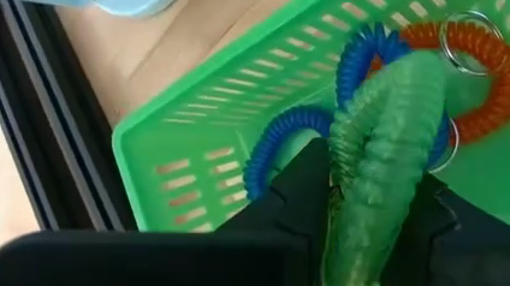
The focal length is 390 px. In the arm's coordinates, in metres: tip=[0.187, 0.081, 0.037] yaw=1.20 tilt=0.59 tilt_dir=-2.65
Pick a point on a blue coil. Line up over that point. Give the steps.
Blue coil: at (301, 118)
Spot straight below the gripper: (391, 138)
Error right in the image: about -0.035 m
Error up in the image: about 0.008 m
Image right, in the arm's axes = (cos(yaw), sin(yaw)) = (cos(1.20), sin(1.20)) = (0.362, 0.932)
Image up, in the arm's axes = (-sin(yaw), cos(yaw)) = (-0.932, 0.362)
Move = error right * image right + error up * image up = -0.035 * (0.362, 0.932) + 0.008 * (-0.932, 0.362) = (-0.020, -0.030) m
New position = tip + move = (0.187, 0.081) + (-0.020, -0.030) = (0.167, 0.051) m
Length of the move = sqrt((-0.020)^2 + (-0.030)^2) = 0.036 m
Lined up already (within 0.02 m)? 0.036 >= 0.02, so no
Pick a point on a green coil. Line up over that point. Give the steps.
Green coil: at (384, 126)
Spot straight below the gripper: (391, 138)
Error right in the image: about 0.019 m
Error up in the image: about 0.009 m
Image right, in the arm's axes = (cos(yaw), sin(yaw)) = (cos(1.20), sin(1.20)) = (0.362, 0.932)
Image up, in the arm's axes = (-sin(yaw), cos(yaw)) = (-0.932, 0.362)
Move = error right * image right + error up * image up = 0.019 * (0.362, 0.932) + 0.009 * (-0.932, 0.362) = (-0.002, 0.021) m
New position = tip + move = (0.187, 0.081) + (-0.002, 0.021) = (0.185, 0.102) m
Length of the move = sqrt((-0.002)^2 + 0.021^2) = 0.021 m
Lined up already (within 0.02 m)? 0.021 >= 0.02, so no
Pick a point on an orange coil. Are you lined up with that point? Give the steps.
Orange coil: at (473, 41)
Spot straight below the gripper: (391, 138)
Error right in the image: about 0.032 m
Error up in the image: about 0.034 m
Image right, in the arm's axes = (cos(yaw), sin(yaw)) = (cos(1.20), sin(1.20)) = (0.362, 0.932)
Image up, in the arm's axes = (-sin(yaw), cos(yaw)) = (-0.932, 0.362)
Move = error right * image right + error up * image up = 0.032 * (0.362, 0.932) + 0.034 * (-0.932, 0.362) = (-0.020, 0.042) m
New position = tip + move = (0.187, 0.081) + (-0.020, 0.042) = (0.167, 0.123) m
Length of the move = sqrt((-0.020)^2 + 0.042^2) = 0.047 m
Lined up (within 0.02 m)? 0.047 >= 0.02, so no
